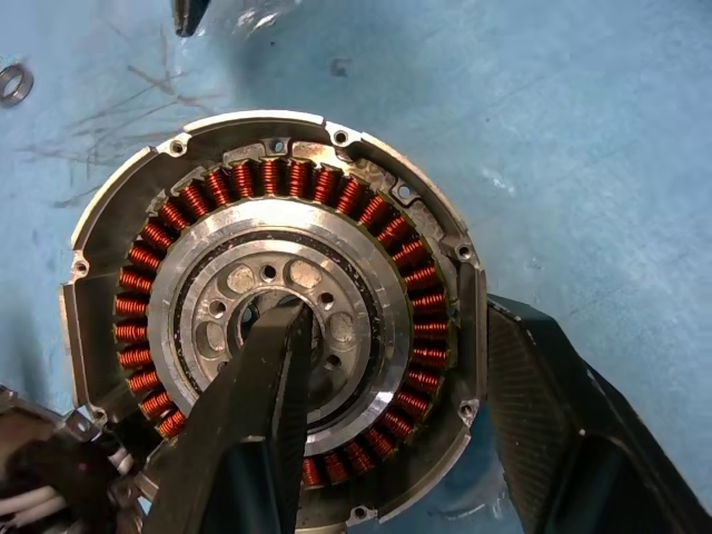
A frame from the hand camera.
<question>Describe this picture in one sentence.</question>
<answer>A gripper with two dark jaws reaches over a round metal motor with a ring of copper windings, which sits on a scuffed blue surface.</answer>
<question>Please determine how far apart the surface at 82,21 and the surface at 43,256 are. Reply in plain English.</question>
<answer>The surface at 82,21 and the surface at 43,256 are 11.6 centimeters apart.</answer>
<question>The surface at 52,21 to the motor housing @ 347,330, how far? Reply in plain English.</question>
<answer>The surface at 52,21 and the motor housing @ 347,330 sit about 22.5 centimeters from each other.</answer>
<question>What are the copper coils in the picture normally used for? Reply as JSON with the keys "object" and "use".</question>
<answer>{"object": "copper coils", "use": "carrying electric current to make a magnetic field that turns a motor"}</answer>
<question>Compare the depth of the motor housing @ 347,330 and the surface at 585,376; which is closer to the camera? Reply in plain English.</question>
<answer>Depth-wise, of the motor housing @ 347,330 and the surface at 585,376, the nearer is the surface at 585,376.</answer>
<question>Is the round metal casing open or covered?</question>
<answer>It is open, with its inside parts showing.</answer>
